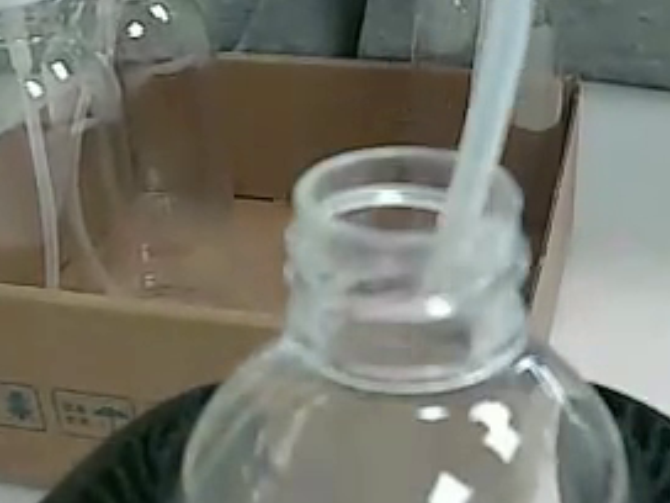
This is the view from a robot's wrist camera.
How much more remote from the camera is pixel (57, 146) than pixel (405, 388)?
Options: 0.166 meters | 0.116 meters | 0.236 meters | 0.337 meters
0.166 meters
From where this photo was taken, how far away is pixel (331, 146)?
Options: 0.420 meters | 0.202 meters
0.420 meters
What is the depth separation between pixel (92, 154) and pixel (235, 16), the farther of the two?
Options: 0.176 meters | 0.676 meters | 0.275 meters | 0.431 meters
0.275 meters
How far into the scene is pixel (210, 378), counting from the camera?
Options: 0.404 meters | 0.242 meters
0.242 meters
Please report the distance between the lens and pixel (493, 380).
Options: 0.113 meters | 0.057 meters
0.113 meters
